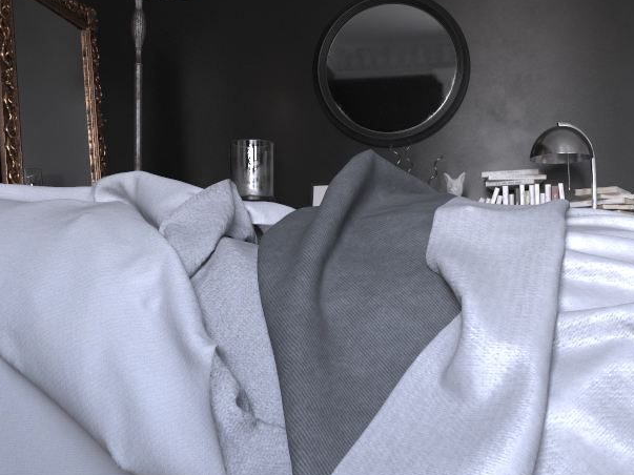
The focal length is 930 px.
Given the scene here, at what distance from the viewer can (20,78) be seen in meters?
4.37

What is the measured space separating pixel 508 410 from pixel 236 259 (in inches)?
22.6

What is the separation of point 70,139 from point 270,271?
361cm

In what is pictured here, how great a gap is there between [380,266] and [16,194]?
92 cm

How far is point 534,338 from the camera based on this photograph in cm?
118

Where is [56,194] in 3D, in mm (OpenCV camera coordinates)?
(-549, -90, 2017)

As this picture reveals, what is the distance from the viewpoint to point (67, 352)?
1.43m

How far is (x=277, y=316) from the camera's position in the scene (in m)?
1.32

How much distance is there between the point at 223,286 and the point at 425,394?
406 mm

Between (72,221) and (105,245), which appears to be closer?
(105,245)

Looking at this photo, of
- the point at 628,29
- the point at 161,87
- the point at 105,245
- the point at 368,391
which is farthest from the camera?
the point at 161,87

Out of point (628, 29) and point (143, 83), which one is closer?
point (628, 29)

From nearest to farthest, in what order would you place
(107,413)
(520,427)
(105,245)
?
1. (520,427)
2. (107,413)
3. (105,245)

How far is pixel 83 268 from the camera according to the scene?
1.54 meters

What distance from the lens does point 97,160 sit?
5.02 metres

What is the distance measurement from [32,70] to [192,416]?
3.56 metres

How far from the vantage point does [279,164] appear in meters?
5.53

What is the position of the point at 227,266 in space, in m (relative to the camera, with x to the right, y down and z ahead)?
(-0.14, 0.05, 1.51)

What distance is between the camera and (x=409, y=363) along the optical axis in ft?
4.13

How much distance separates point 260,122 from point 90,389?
14.1 ft

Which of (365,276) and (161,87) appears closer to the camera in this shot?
(365,276)

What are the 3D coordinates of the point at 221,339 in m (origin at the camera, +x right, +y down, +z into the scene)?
(-0.14, 0.15, 1.40)

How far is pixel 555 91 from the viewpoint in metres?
5.21
